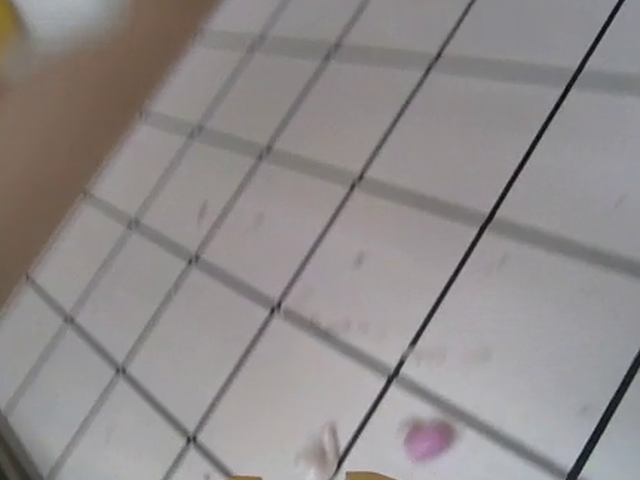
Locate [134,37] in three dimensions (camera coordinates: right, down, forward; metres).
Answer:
(-0.205, -0.222, 0.655)

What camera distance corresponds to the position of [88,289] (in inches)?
19.82

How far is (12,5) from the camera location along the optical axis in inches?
5.94

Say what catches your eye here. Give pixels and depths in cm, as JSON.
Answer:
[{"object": "white earbud", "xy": [322, 449], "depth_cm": 31.2}, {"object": "pale purple earbud", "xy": [428, 439], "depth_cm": 28.5}]

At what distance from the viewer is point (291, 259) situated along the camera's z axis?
15.54 inches

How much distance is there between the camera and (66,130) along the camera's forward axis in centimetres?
62.6

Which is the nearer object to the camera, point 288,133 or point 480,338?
point 480,338

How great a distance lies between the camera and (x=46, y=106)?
60.8 centimetres

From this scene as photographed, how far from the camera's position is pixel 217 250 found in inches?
17.28

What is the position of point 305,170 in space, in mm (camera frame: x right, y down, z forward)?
(-11, -50, 432)

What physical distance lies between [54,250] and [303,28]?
1.038ft

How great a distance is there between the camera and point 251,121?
496mm

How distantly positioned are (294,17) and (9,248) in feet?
1.246

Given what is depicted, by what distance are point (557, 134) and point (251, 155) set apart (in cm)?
23.1

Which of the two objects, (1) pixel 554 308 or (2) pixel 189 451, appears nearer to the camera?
(1) pixel 554 308

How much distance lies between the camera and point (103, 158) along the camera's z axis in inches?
23.82

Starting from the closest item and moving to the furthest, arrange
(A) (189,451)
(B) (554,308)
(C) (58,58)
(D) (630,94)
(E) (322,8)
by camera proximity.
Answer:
1. (B) (554,308)
2. (D) (630,94)
3. (A) (189,451)
4. (E) (322,8)
5. (C) (58,58)

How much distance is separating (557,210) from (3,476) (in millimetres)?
437
